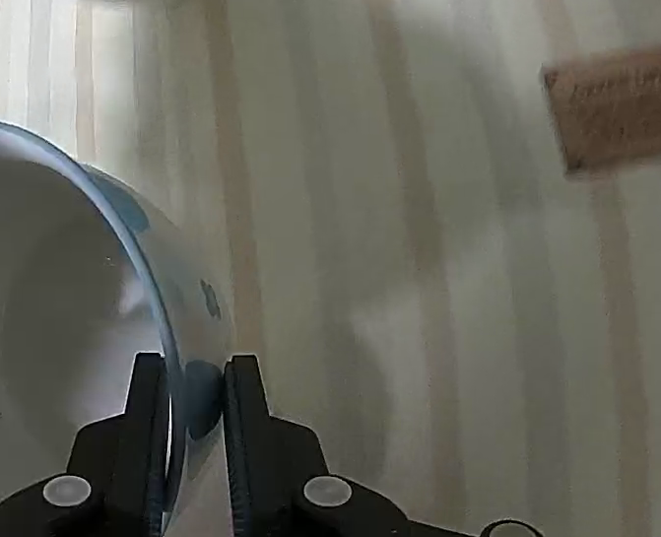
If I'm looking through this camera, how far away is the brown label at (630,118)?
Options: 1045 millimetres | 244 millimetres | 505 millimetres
244 millimetres
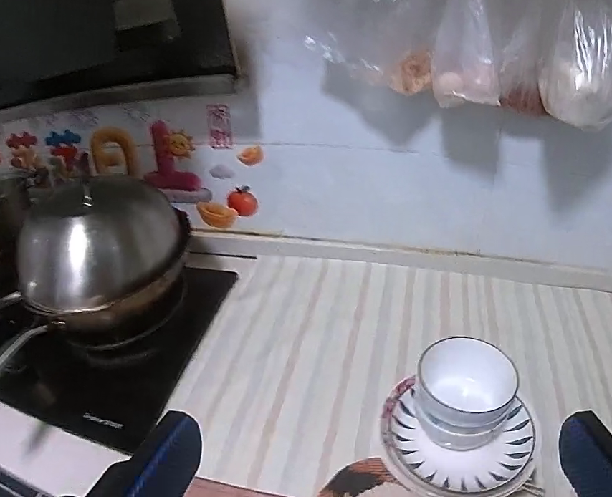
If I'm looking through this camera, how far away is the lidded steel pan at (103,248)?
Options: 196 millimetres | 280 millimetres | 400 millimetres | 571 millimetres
571 millimetres
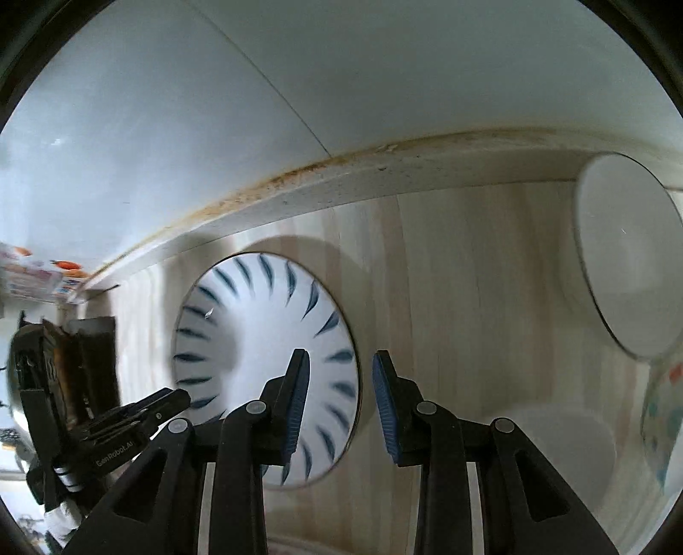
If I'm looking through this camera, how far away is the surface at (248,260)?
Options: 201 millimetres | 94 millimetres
201 millimetres
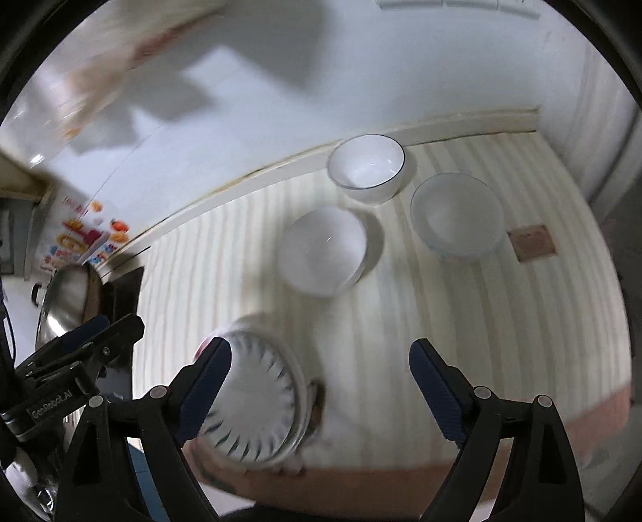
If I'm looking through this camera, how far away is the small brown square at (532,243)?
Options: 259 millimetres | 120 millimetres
259 millimetres
